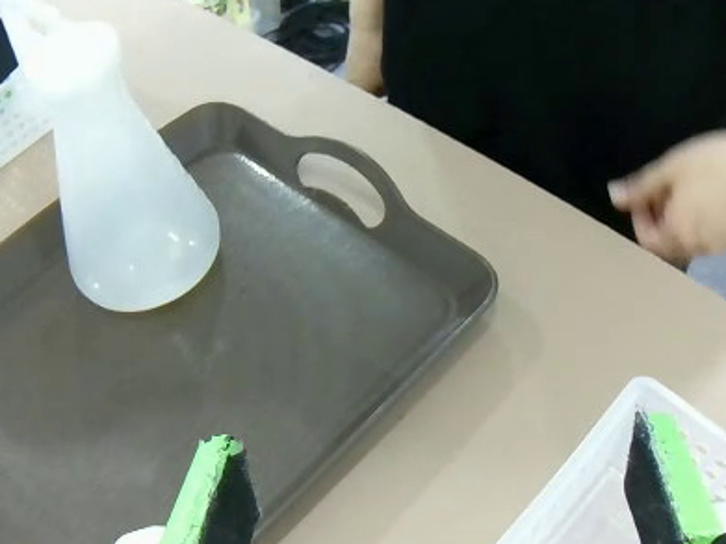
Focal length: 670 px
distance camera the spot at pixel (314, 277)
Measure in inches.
17.2 inches
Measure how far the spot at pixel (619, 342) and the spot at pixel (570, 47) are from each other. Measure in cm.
21.9 centimeters
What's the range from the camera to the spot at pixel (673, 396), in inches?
11.4 inches
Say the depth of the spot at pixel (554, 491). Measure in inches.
10.4 inches
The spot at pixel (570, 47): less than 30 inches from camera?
Yes
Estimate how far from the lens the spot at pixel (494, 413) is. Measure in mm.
371 millimeters
